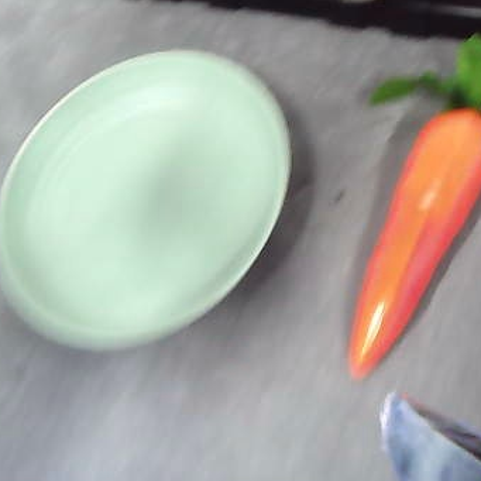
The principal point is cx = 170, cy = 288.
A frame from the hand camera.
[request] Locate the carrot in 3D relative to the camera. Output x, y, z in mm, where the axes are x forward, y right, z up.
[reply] (319, 125, 27)
